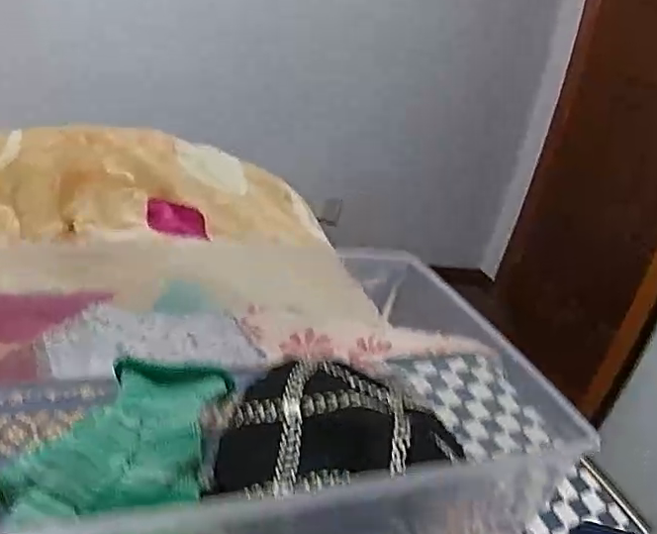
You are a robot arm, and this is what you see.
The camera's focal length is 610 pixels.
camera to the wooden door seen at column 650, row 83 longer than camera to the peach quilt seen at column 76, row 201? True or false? true
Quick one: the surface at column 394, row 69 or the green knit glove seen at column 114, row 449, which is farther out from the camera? That's the surface at column 394, row 69.
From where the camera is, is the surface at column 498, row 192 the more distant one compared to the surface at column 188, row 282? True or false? true
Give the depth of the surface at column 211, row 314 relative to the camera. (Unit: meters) 0.31 m, roughly.
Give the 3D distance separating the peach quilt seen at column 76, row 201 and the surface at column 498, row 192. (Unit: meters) I'd say 2.04 m.
